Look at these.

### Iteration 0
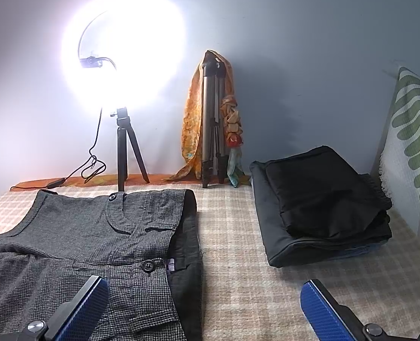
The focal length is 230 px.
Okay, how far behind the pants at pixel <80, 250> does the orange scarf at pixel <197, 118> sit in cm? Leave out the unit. 22.4

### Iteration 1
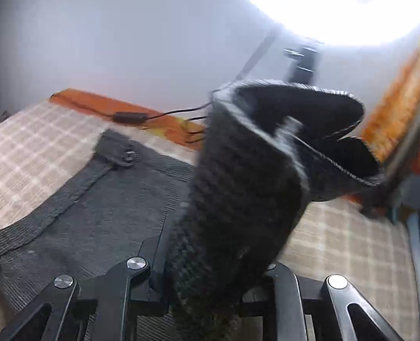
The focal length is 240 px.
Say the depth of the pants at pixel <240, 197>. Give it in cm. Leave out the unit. 5.2
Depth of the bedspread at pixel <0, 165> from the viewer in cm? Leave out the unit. 29.5

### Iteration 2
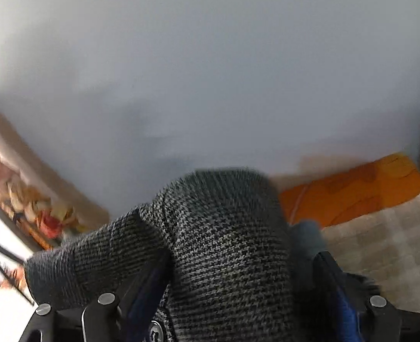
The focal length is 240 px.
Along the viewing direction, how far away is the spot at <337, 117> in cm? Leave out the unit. 20.3
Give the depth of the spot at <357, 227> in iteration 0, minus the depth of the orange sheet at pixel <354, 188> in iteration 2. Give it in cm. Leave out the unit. 5.5
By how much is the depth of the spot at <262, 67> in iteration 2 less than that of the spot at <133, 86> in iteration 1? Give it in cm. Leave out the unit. 23.2
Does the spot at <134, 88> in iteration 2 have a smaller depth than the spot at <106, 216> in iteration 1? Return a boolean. True
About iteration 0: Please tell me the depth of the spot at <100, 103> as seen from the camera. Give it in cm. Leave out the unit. 51.3
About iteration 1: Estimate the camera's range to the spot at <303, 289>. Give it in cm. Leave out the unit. 6.8
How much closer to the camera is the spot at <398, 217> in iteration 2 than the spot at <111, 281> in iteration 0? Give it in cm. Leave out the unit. 8.5
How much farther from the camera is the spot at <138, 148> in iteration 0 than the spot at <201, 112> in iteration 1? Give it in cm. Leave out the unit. 15.8
